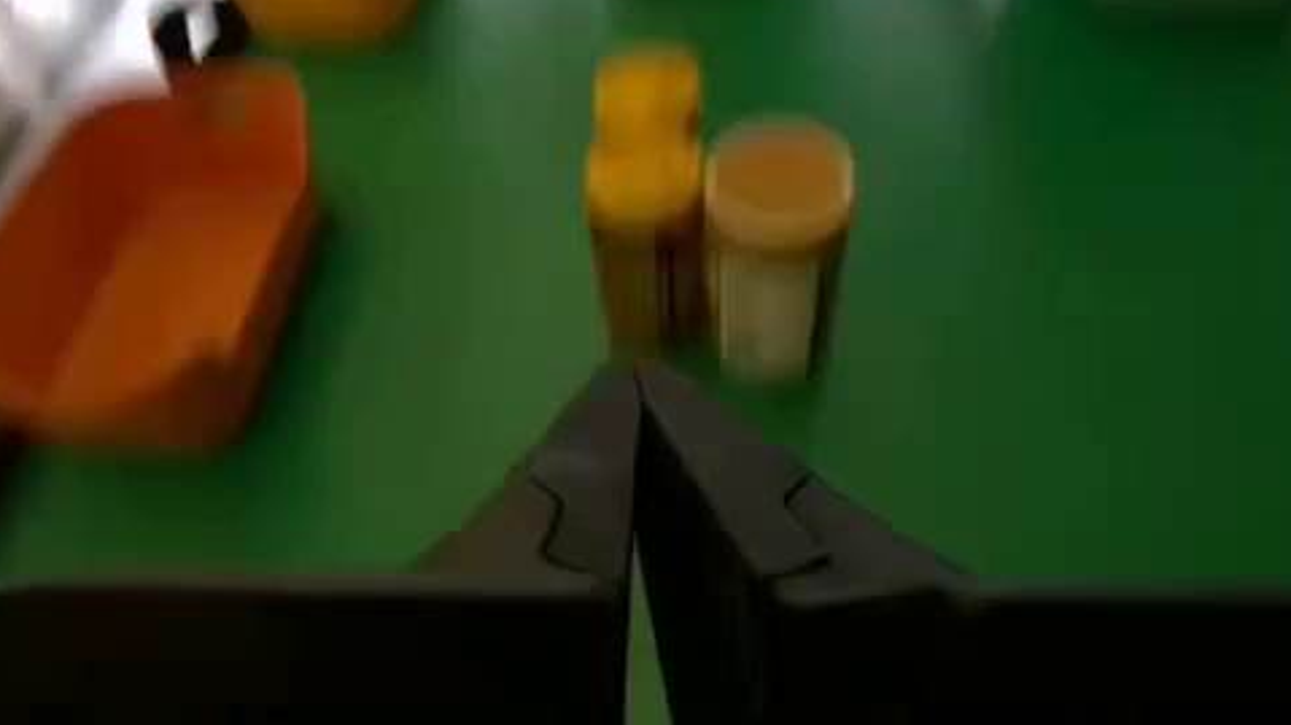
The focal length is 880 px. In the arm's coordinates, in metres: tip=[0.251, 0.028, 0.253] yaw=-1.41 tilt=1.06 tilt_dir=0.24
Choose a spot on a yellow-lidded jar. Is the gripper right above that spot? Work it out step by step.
Yellow-lidded jar: pixel (650, 76)
Where the gripper would land: below the image
Gap right in the image ~ 0.011 m
Gap up in the image ~ 0.260 m
Image right, in the arm's axes = (cos(yaw), sin(yaw)) = (cos(-1.41), sin(-1.41)) = (0.160, -0.987)
Image up, in the arm's axes = (-sin(yaw), cos(yaw)) = (0.987, 0.160)
Move = gap right * image right + gap up * image up = 0.011 * (0.160, -0.987) + 0.260 * (0.987, 0.160) = (0.258, 0.031) m
New position = tip + move = (0.251, 0.028) + (0.258, 0.031) = (0.509, 0.059) m
Distance to move = sqrt(0.258**2 + 0.031**2) = 0.260 m
Lined up (within 0.02 m)? 0.260 >= 0.02, so no
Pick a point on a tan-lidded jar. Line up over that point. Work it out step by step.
Tan-lidded jar: pixel (777, 187)
Where the gripper would land: below the image
Gap right in the image ~ 0.056 m
Gap up in the image ~ 0.187 m
Image right, in the arm's axes = (cos(yaw), sin(yaw)) = (cos(-1.41), sin(-1.41)) = (0.160, -0.987)
Image up, in the arm's axes = (-sin(yaw), cos(yaw)) = (0.987, 0.160)
Move = gap right * image right + gap up * image up = 0.056 * (0.160, -0.987) + 0.187 * (0.987, 0.160) = (0.194, -0.025) m
New position = tip + move = (0.251, 0.028) + (0.194, -0.025) = (0.445, 0.003) m
Distance to move = sqrt(0.194**2 + (-0.025)**2) = 0.196 m
Already lined up (within 0.02 m)? 0.196 >= 0.02, so no
